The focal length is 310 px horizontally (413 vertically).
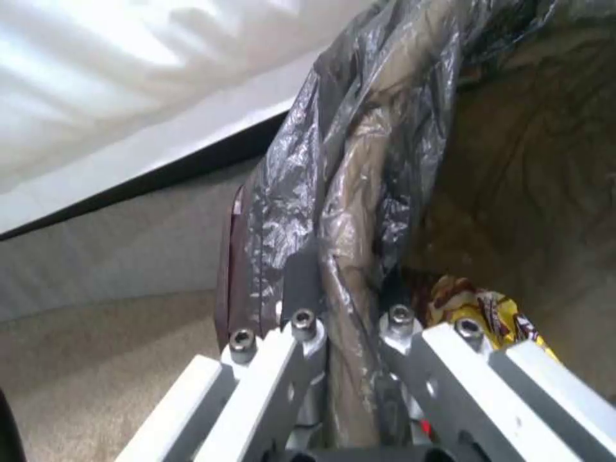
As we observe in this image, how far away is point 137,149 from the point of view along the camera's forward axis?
12.29 inches

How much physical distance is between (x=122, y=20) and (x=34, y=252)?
1.307ft

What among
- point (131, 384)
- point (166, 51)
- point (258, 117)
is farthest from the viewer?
point (131, 384)

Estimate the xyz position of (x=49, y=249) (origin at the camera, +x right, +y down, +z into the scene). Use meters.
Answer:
(-0.395, 0.019, 0.475)

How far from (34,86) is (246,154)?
0.718ft

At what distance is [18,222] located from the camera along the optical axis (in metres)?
0.32

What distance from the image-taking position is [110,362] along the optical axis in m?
0.48

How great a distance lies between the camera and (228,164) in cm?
42.1

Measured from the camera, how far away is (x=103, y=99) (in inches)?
10.49

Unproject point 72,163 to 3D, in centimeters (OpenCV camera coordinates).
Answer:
(-22.5, -5.1, 29.8)

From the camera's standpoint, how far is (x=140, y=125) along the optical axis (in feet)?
0.98

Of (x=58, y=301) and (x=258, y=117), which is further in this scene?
(x=58, y=301)

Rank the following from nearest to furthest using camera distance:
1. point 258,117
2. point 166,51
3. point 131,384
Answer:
1. point 166,51
2. point 258,117
3. point 131,384

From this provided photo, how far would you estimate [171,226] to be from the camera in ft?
1.54

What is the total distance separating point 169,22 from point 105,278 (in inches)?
15.82

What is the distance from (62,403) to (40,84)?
36.5 cm

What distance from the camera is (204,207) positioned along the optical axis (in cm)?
45.9

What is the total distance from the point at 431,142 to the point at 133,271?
528 millimetres

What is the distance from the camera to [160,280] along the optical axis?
539mm

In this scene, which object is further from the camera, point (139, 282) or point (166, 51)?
point (139, 282)

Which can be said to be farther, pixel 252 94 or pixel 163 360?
pixel 163 360

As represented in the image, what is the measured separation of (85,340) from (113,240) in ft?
0.46

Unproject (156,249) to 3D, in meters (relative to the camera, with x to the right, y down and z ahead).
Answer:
(-0.238, 0.020, 0.496)
